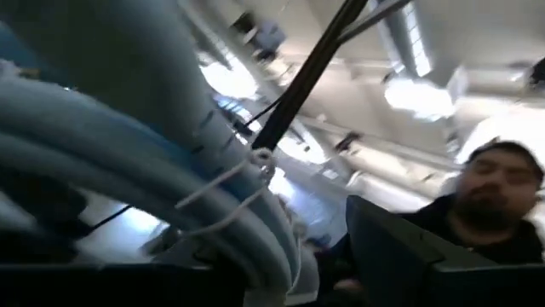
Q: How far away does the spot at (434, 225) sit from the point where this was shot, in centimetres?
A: 65.9 centimetres
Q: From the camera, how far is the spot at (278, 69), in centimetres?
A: 280.2 centimetres
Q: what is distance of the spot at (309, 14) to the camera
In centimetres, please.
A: 215.7 centimetres
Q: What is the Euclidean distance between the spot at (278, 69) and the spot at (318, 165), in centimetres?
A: 133.0 centimetres
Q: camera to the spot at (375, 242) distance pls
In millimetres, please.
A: 82 millimetres
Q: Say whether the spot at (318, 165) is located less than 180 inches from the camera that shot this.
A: yes
